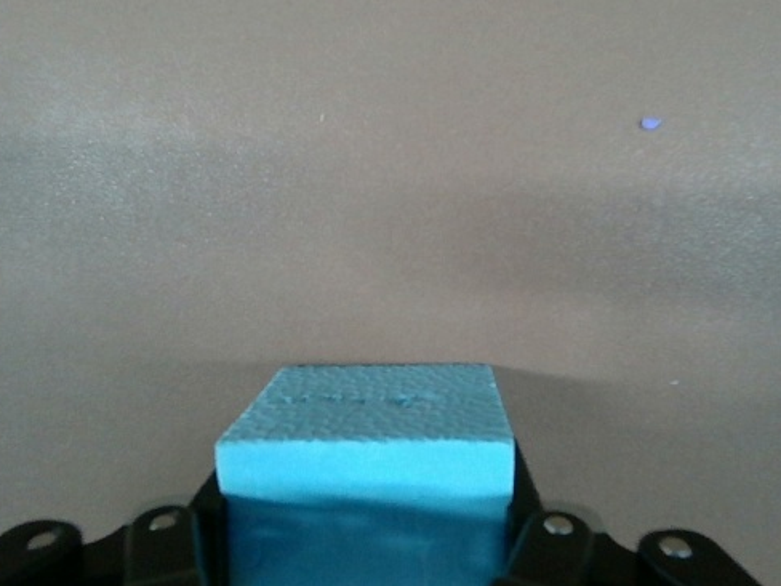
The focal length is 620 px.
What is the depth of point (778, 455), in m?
0.18
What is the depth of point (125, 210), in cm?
17.6
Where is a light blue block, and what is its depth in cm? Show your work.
Location: (367, 476)
Edge pixels: (226, 496), (511, 496)
Size in pixels = 511 - 226 = 285 px
True size ≈ 5.8 cm
Distance = focal length · true size / size in pixels = 620 · 5.8 / 285 = 12.6 cm
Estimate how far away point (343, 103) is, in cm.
17.2
